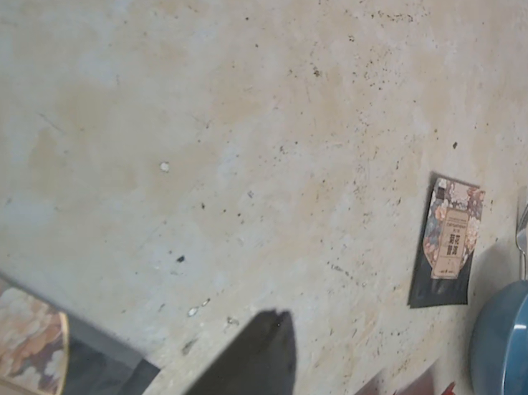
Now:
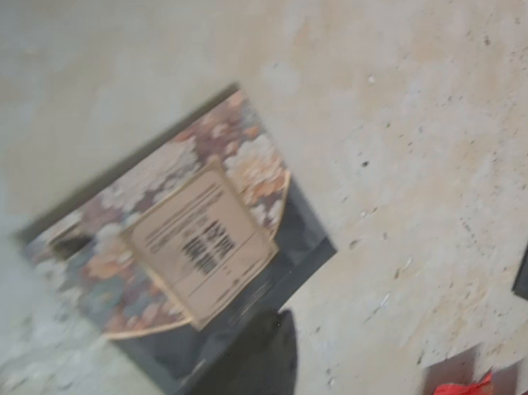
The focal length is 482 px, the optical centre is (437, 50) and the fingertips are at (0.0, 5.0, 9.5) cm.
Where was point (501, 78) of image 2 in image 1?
[345, 103]
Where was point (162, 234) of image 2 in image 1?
out of view
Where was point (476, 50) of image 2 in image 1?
[304, 86]
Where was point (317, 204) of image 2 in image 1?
[120, 329]
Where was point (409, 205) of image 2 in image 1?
[254, 277]
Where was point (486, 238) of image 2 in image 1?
[364, 269]
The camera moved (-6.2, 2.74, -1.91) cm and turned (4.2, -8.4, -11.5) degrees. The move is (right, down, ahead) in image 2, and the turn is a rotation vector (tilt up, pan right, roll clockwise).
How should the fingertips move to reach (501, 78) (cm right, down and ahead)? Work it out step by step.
In image 1: (345, 103)
Lens distortion: small
Corrected for the turn = (345, 103) rotated by (-4.2, 8.4, 11.5) degrees = (404, 125)
Parallax in x = 404 - 501 = -97 px
Pixels from centre = 404 - 437 = -33 px
Depth = (focal length * move right - pixels from centre * move ahead) / parallax = (482 * (-6.2) - (-33) * (-1.91)) / (-97) = (-2988.4 - 63.03) / (-97) = -3051.43 / (-97) = 31.5 cm
Right of the camera = (x - centre x) * depth / focal length = (501 - 437) * 31.5 / 482 = 4.2 cm
Down from the camera = (y - centre y) * depth / focal length = (78 - 50) * 31.5 / 482 = 1.8 cm
Offset = (right, down, depth) - fingertips = (4.2, 1.8, 31.5) - (0.0, 5.0, 9.5) = (4.2, -3.2, 22.0) cm
Between the fingers? no
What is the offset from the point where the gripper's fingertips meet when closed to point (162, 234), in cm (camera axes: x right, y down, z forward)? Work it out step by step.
In image 1: out of view, so can't triangulate
Depth ~ 17.6 cm
Right of the camera ~ -10.1 cm
Down from the camera ~ 6.3 cm
Offset = (right, down, depth) - fingertips = (-10.1, 6.3, 17.6) - (0.0, 5.0, 9.5) = (-10.1, 1.3, 8.1) cm
Between the fingers? no
